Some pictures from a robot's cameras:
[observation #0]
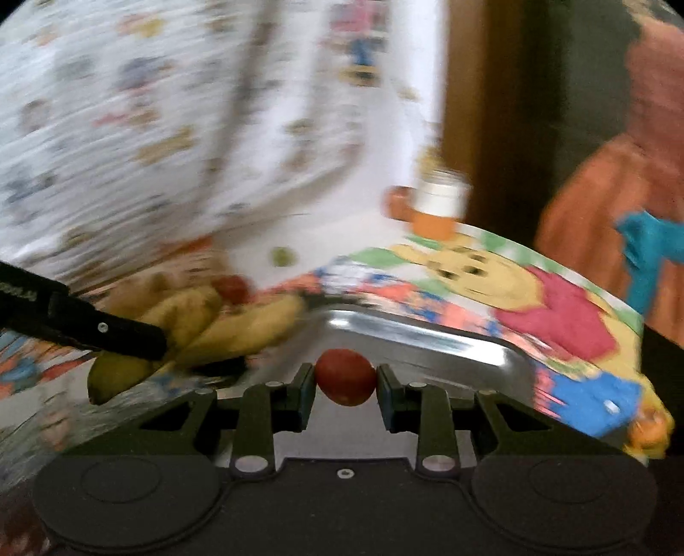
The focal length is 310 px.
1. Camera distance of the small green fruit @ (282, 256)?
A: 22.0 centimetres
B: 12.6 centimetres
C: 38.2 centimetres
C
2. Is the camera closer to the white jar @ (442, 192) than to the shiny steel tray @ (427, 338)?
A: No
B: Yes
A
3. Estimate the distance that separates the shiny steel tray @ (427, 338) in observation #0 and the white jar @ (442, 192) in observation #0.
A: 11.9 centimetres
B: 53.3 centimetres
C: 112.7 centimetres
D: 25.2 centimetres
D
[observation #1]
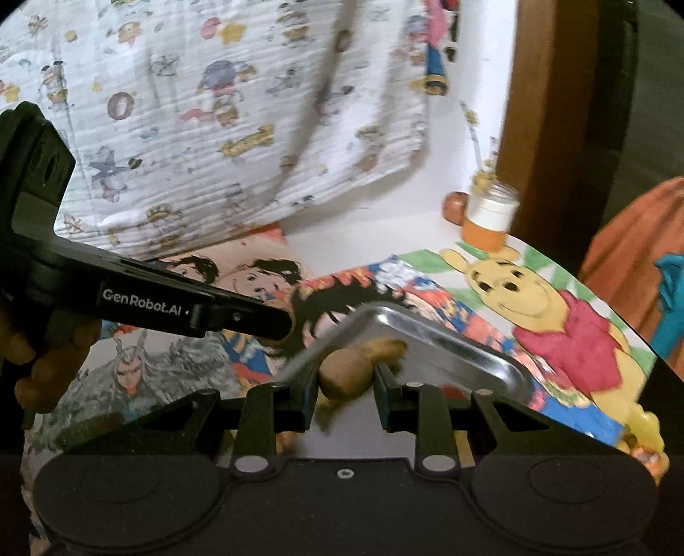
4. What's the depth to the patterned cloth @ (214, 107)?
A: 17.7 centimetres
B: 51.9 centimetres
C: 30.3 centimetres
C
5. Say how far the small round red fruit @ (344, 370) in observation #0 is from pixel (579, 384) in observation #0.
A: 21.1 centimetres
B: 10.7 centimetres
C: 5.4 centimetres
A
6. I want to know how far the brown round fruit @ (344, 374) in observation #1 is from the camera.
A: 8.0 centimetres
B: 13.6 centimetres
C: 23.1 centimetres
B
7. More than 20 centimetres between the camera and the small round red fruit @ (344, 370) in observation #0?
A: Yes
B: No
B
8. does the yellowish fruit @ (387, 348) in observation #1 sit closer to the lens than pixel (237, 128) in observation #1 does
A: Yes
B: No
A
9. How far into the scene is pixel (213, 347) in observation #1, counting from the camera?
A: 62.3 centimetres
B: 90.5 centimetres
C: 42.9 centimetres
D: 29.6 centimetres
D
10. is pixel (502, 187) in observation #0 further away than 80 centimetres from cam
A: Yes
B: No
B
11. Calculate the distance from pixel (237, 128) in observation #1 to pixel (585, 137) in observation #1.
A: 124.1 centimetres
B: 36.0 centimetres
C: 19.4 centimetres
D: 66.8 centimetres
D
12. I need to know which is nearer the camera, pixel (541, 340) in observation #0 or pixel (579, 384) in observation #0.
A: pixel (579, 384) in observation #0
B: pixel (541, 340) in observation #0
A
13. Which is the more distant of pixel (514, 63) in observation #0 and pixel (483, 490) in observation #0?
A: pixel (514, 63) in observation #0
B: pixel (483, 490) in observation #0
A
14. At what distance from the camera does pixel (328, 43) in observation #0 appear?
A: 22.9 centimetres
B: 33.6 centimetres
B
